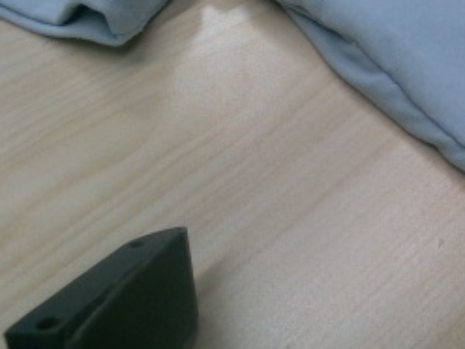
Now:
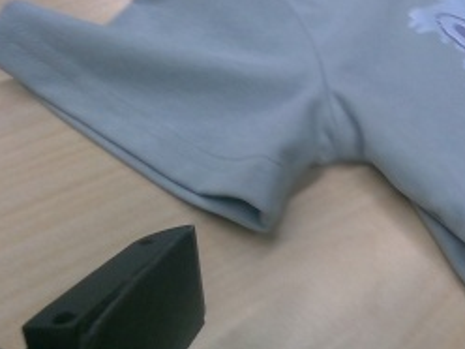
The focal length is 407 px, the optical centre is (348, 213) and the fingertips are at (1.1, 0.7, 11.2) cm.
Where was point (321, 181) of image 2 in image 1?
[195, 6]
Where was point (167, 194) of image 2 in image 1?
[30, 33]
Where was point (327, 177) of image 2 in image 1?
[201, 2]
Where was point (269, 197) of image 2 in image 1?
out of view
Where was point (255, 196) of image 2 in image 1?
out of view
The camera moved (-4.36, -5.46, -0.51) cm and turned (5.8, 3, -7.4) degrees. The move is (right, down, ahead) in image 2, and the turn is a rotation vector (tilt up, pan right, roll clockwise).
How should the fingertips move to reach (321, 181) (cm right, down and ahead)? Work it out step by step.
Match in image 1: (195, 6)
Lens distortion: small
Corrected for the turn = (195, 6) rotated by (-5.8, -3, 7.4) degrees = (203, 34)
Disparity in y = 34 - 181 = -147 px
Pixels from centre = 34 - 213 = -179 px
Depth = (focal length × move down - pixels from centre × move ahead) / disparity = (407 × (-5.46) - (-179) × (-0.51)) / (-147) = (-2222.22 - 91.29) / (-147) = -2313.51 / (-147) = 15.7 cm
Right of the camera = (x - centre x) × depth / focal length = (321 - 348) × 15.7 / 407 = -1.0 cm
Down from the camera = (y - centre y) × depth / focal length = (181 - 213) × 15.7 / 407 = -1.2 cm
Offset = (right, down, depth) - fingertips = (-1.0, -1.2, 15.7) - (1.1, 0.7, 11.2) = (-2.1, -1.9, 4.5) cm
Would the fingertips close on that exact spot? no
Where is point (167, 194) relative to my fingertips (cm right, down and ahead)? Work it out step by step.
Match in image 1: (30, 33)
Lens distortion: small
Corrected for the turn = (30, 33) rotated by (-5.8, -3, 7.4) degrees = (33, 34)
Disparity in y = 34 - 194 = -160 px
Pixels from centre = 34 - 213 = -179 px
Depth = (focal length × move down - pixels from centre × move ahead) / disparity = (407 × (-5.46) - (-179) × (-0.51)) / (-160) = (-2222.22 - 91.29) / (-160) = -2313.51 / (-160) = 14.5 cm
Right of the camera = (x - centre x) × depth / focal length = (167 - 348) × 14.5 / 407 = -6.4 cm
Down from the camera = (y - centre y) × depth / focal length = (194 - 213) × 14.5 / 407 = -0.7 cm
Offset = (right, down, depth) - fingertips = (-6.4, -0.7, 14.5) - (1.1, 0.7, 11.2) = (-7.5, -1.4, 3.3) cm
Would the fingertips close on that exact spot? no
